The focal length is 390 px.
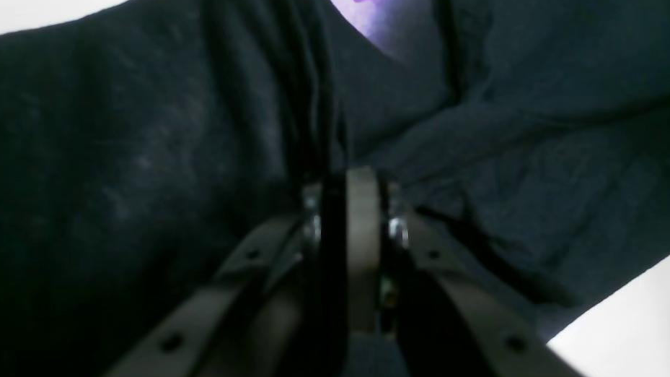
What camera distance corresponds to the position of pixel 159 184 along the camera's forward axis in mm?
136

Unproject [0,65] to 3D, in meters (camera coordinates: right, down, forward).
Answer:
(-0.114, -0.042, 0.137)

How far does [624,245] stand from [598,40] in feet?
0.356

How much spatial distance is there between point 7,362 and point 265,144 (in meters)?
0.106

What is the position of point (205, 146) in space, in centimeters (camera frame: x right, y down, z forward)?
(-4.3, -1.4, 13.3)

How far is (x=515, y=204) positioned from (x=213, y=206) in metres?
0.129

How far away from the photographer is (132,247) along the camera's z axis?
13.2 cm

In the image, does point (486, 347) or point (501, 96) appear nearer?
point (486, 347)

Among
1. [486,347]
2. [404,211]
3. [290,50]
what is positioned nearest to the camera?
[486,347]

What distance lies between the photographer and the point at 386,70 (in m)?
0.173

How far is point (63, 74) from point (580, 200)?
0.221 m

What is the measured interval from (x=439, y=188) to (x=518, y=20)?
0.329 feet

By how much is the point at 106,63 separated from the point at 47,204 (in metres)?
0.052

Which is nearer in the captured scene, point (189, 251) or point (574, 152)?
point (189, 251)

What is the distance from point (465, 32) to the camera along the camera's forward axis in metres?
0.181

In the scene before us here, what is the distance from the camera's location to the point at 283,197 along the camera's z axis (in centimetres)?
13.2

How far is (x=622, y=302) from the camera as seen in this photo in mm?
183

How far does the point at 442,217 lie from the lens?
163 mm

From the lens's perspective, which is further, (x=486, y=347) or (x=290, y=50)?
(x=290, y=50)

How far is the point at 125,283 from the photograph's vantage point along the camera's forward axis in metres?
0.128

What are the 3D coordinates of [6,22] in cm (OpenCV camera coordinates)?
(-11.5, -5.8, 14.0)

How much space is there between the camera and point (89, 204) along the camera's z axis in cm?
13.1

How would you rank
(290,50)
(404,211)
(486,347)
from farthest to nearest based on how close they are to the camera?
(290,50), (404,211), (486,347)
